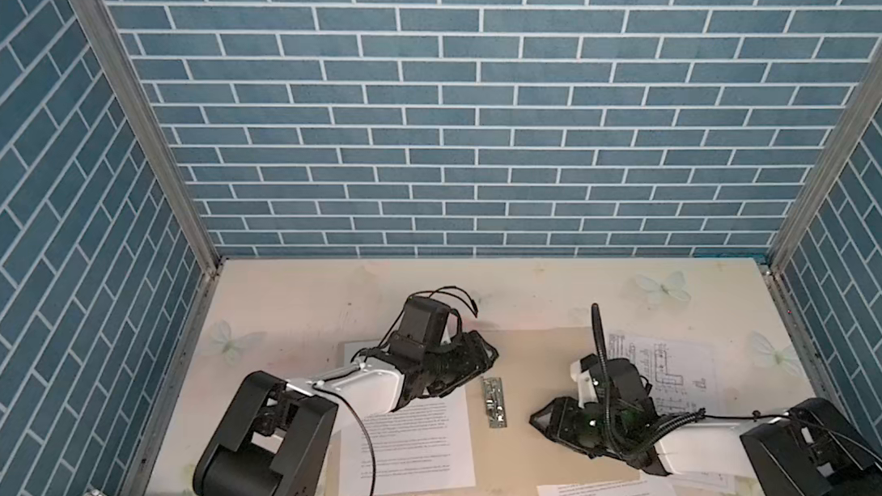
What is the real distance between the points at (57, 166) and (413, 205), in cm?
57.7
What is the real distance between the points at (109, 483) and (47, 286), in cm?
33.2
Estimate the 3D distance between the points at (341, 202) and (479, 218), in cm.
27.4
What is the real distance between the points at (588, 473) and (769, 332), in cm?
49.0
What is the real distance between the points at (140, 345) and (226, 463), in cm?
61.2
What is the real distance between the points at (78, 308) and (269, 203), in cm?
41.5
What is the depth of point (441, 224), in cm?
121.6
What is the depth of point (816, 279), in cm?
115.9
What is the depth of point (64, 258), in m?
0.83
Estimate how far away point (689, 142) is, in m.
1.07
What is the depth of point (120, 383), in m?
0.95
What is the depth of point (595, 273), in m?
1.23
